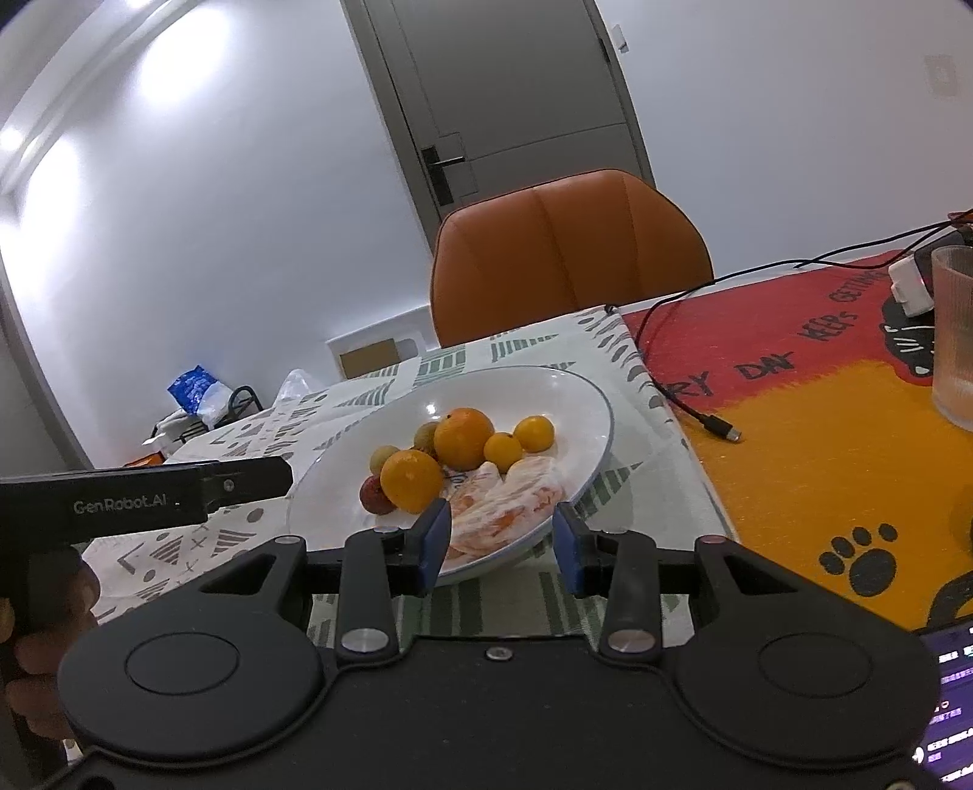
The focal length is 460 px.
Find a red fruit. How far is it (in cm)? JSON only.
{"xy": [373, 498], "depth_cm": 27.7}
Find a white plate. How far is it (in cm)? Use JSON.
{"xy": [326, 511], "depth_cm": 27.3}
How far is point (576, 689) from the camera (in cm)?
4.8
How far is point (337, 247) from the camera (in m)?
1.617
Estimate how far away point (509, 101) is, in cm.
138.6
